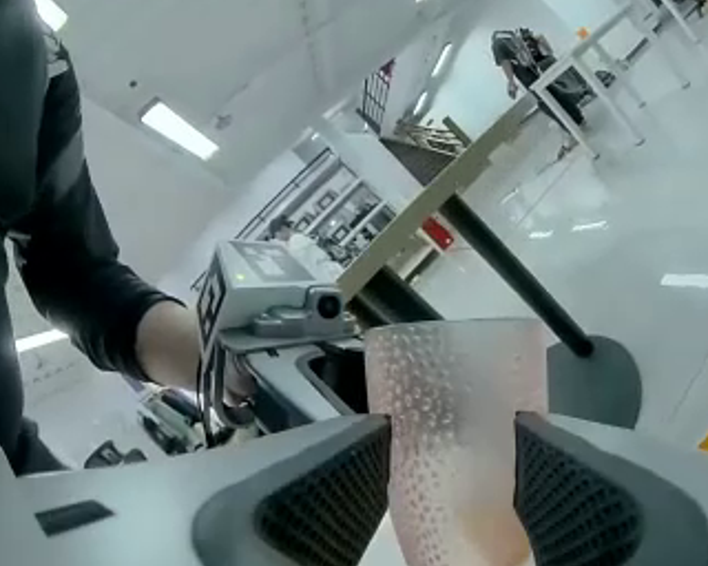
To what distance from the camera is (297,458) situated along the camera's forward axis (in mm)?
85

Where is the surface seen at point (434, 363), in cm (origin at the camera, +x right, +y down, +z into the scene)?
(2.6, 2.7, 10.9)

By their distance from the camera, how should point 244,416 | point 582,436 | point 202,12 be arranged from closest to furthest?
point 582,436, point 244,416, point 202,12

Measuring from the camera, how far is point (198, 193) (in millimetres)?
4320

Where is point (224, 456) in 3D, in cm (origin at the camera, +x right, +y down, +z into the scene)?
(-3.4, 4.3, 8.3)

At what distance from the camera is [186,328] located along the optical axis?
1.118ft

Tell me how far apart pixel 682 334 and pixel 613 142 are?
215.0 centimetres

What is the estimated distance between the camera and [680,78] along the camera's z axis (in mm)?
1413

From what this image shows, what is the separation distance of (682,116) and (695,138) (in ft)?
1.502

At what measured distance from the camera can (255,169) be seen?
453.7 cm

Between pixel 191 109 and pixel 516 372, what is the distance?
12.184ft

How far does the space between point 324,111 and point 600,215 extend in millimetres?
4034

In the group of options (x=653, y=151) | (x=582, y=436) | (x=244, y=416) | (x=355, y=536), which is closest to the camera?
(x=582, y=436)

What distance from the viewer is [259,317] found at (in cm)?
22.9

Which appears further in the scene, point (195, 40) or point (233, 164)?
point (233, 164)

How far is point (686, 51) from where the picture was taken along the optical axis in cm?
171.1

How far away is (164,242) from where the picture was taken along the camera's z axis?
4.592 m

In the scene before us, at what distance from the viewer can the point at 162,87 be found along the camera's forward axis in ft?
8.155

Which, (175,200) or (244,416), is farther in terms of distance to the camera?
(175,200)

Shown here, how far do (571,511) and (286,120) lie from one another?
16.582ft

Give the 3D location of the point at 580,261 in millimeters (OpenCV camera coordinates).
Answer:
(1039, -82, 1309)

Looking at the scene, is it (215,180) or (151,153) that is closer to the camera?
(151,153)

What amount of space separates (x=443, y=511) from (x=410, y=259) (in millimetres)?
4391
